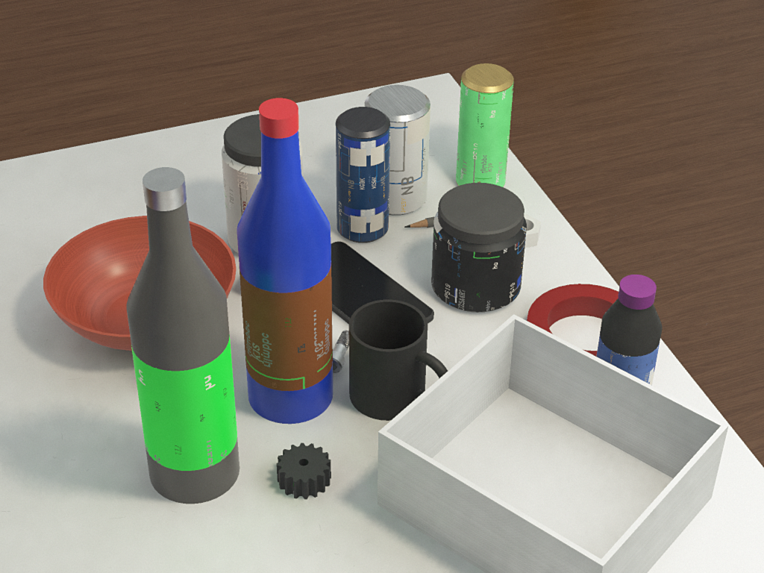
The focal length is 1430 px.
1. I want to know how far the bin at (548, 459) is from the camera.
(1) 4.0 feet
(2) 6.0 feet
1
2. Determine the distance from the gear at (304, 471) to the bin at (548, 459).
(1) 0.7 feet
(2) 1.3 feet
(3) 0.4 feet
1
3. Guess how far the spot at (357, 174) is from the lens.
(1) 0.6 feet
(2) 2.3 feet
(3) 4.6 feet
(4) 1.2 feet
3
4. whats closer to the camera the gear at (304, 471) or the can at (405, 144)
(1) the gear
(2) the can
1
